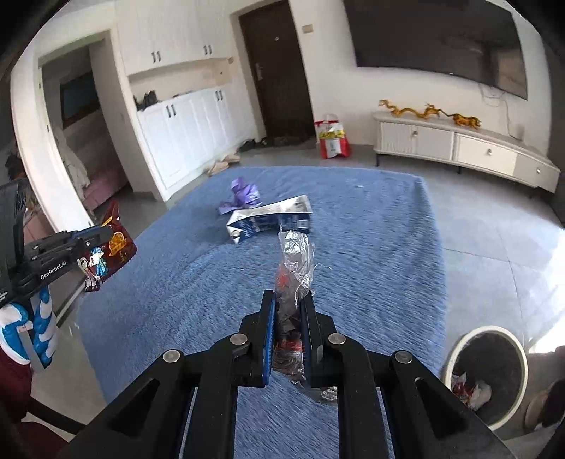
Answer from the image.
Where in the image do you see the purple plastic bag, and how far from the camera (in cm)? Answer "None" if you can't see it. (x=244, y=194), 38 cm
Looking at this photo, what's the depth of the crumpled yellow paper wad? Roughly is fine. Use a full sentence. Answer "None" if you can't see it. None
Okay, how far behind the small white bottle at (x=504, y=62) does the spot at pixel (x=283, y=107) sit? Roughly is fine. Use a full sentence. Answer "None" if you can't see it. None
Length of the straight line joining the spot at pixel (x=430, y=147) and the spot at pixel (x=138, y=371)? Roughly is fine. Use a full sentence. The distance from the spot at pixel (x=430, y=147) to the spot at pixel (x=138, y=371) is 184 cm.
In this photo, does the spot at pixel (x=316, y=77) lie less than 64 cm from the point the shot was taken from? No
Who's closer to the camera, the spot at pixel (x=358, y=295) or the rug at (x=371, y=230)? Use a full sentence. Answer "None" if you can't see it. Out of the spot at pixel (x=358, y=295) and the rug at (x=371, y=230), closest to the camera is the spot at pixel (x=358, y=295).
